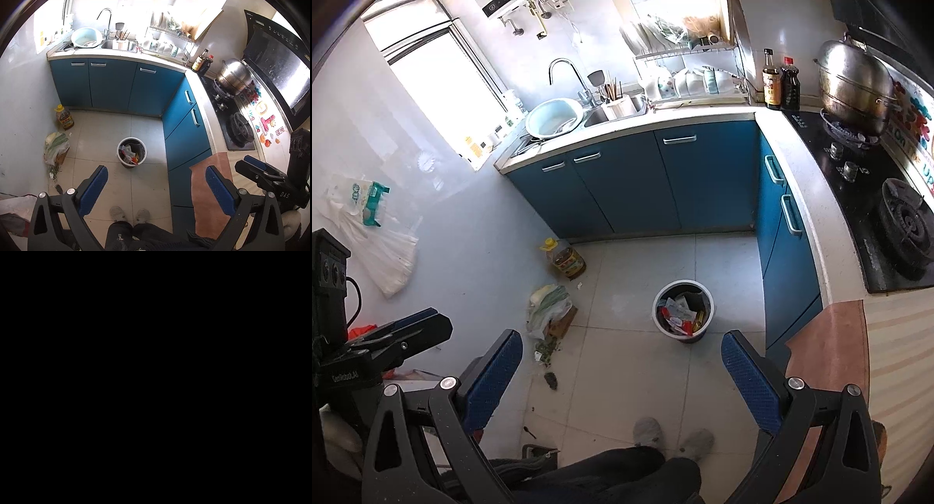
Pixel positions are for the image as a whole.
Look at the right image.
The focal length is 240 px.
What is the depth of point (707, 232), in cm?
131.8
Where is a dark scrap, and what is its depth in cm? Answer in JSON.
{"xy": [550, 380], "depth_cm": 115.6}
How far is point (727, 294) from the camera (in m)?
1.094
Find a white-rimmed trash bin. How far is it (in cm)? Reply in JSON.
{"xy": [654, 306], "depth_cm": 94.0}
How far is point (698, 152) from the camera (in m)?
0.851
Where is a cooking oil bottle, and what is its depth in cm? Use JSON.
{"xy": [566, 259], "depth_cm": 137.7}
